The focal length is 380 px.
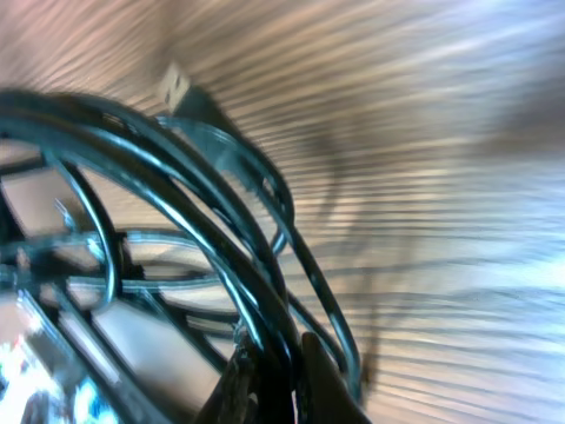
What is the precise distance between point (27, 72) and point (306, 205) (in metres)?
0.219

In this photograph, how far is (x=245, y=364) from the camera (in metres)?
0.069

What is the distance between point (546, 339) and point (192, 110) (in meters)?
0.150

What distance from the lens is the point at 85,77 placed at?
0.204 m

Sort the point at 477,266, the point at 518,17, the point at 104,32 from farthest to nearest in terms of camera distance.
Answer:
the point at 104,32
the point at 477,266
the point at 518,17

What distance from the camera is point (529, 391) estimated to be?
0.123 m

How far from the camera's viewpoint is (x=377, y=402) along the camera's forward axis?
180 millimetres

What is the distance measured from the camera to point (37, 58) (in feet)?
0.753

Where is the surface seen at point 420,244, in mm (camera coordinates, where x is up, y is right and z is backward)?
(-10, 45, -122)

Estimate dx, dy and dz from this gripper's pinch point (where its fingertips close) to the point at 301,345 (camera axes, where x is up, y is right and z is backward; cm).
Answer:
(0.6, 0.2, 1.5)

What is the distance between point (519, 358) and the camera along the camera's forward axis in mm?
119

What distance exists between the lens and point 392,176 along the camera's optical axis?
0.117m

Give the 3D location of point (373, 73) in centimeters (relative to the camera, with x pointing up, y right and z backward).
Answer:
(3.8, 2.5, -10.4)

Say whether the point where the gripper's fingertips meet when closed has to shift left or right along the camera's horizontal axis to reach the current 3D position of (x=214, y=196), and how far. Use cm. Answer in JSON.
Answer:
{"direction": "left", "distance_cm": 1.7}

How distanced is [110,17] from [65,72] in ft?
0.226

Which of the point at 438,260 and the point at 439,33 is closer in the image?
the point at 439,33

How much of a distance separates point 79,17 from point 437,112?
173 mm

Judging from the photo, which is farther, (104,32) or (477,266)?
(104,32)

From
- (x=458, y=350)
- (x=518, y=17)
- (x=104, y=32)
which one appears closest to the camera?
(x=518, y=17)

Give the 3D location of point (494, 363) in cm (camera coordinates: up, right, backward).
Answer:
(-5.1, 7.2, -12.6)

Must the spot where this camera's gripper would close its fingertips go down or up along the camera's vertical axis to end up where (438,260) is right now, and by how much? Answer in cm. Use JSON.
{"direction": "up", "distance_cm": 1.9}

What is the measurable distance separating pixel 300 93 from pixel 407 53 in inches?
1.47

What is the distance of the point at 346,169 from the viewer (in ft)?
0.414

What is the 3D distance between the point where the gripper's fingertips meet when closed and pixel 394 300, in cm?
6.1

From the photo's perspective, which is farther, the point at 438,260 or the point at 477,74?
the point at 438,260

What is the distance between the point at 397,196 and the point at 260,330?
0.215 ft

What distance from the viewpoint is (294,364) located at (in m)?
0.075
